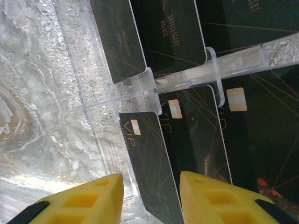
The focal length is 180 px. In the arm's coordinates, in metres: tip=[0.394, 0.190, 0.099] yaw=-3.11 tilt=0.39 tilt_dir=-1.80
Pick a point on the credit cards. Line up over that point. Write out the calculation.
Credit cards: pixel (177, 37)
Spot straight below the gripper: (147, 163)
Gap right in the picture ≈ 0.013 m
Gap up in the picture ≈ 0.072 m
Picture right, in the arm's axes = (cos(yaw), sin(yaw)) = (cos(-3.11), sin(-3.11)) = (-1.000, -0.032)
Picture up, in the arm's axes = (-sin(yaw), cos(yaw)) = (0.032, -1.000)
Move = gap right · picture right + gap up · picture up = 0.013 · (-1.000, -0.032) + 0.072 · (0.032, -1.000) = (-0.011, -0.072) m
Target = tip + move = (0.394, 0.190) + (-0.011, -0.072) = (0.383, 0.118) m
Distance to move = √((-0.011)² + (-0.072)²) = 0.073 m
Lined up to begin with (within 0.02 m)? 0.073 ≥ 0.02, so no
